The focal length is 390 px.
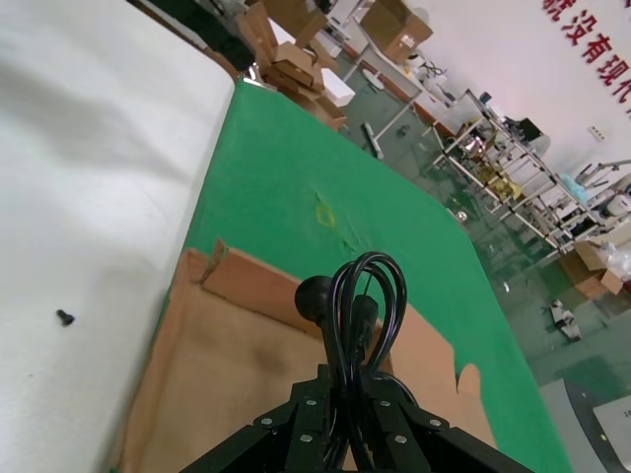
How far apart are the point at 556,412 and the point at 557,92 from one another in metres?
4.277

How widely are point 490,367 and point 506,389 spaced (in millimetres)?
36

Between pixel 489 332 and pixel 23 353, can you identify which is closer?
pixel 23 353

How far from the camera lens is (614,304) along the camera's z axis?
5.196 metres

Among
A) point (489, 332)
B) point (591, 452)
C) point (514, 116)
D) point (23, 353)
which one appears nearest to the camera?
point (23, 353)

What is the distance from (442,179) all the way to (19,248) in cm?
413.3

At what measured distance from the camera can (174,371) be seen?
10.86 inches

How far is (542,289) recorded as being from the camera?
377.7cm

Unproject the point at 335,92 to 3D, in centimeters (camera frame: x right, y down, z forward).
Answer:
(8.6, -70.1, 184.1)

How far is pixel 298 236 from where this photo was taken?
479 mm

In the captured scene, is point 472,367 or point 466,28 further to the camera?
point 466,28

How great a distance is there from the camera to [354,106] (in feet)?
12.231

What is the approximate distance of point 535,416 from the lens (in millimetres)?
560

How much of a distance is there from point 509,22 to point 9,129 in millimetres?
5263

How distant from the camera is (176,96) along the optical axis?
20.44 inches

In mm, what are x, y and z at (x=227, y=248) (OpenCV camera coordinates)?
(-73, 8, 313)

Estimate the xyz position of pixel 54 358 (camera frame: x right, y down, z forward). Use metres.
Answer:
(-0.168, 0.076, 0.244)

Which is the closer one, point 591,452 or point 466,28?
point 591,452

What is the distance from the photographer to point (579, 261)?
470.3cm

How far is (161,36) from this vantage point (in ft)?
1.957

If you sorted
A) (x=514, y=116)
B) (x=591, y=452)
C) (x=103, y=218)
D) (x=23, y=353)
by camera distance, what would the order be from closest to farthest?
(x=23, y=353), (x=103, y=218), (x=591, y=452), (x=514, y=116)

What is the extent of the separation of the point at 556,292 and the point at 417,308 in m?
4.215

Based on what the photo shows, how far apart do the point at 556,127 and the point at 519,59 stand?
3.430 feet
